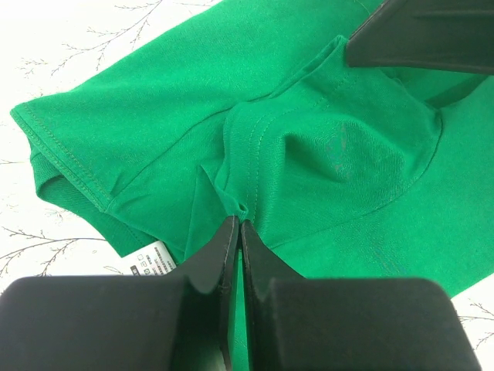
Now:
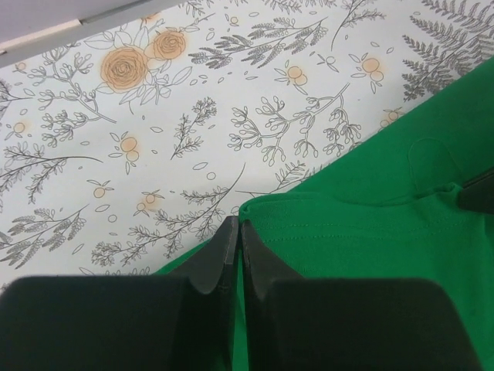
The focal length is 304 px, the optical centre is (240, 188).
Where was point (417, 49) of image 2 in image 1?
out of view
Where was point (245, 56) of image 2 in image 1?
out of view
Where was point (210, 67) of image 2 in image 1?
out of view
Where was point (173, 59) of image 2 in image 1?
out of view
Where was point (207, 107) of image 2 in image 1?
out of view
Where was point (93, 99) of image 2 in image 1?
out of view
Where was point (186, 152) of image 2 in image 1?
out of view
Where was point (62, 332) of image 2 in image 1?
on the gripper
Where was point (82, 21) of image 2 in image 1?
out of view
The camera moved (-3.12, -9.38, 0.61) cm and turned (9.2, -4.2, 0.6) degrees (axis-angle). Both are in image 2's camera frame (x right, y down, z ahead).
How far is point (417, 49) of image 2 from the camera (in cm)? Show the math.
In image 1: out of view, so can't triangulate
Depth ≈ 22.8 cm
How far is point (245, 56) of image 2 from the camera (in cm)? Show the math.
In image 1: out of view, so can't triangulate
Depth ≈ 23.7 cm
